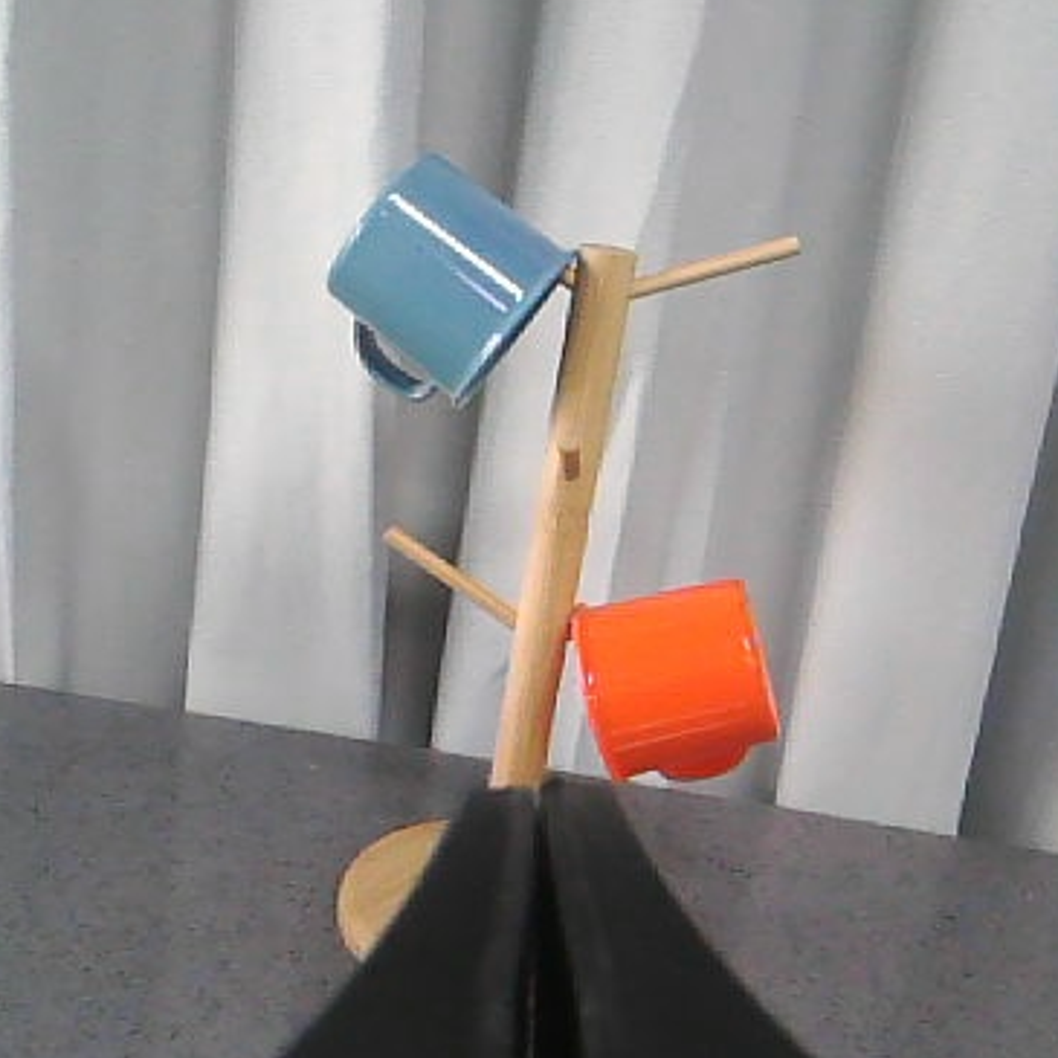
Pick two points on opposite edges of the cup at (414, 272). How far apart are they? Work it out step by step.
Real span ≈ 6.9 cm
Edges: (356, 230), (511, 343)
Apparent span = √((511 − 356)² + (343 − 230)²) = 192 px
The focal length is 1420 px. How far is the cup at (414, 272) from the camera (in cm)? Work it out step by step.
Depth = focal length × real span ÷ apparent span = 1420 × 6.9 ÷ 192 = 51.0 cm
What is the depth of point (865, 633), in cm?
70.7
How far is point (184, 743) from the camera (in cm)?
70.9
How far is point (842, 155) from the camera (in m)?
0.670
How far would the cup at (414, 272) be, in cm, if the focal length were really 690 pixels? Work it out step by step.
Depth = focal length × real span ÷ apparent span = 690 × 6.9 ÷ 192 = 24.8 cm
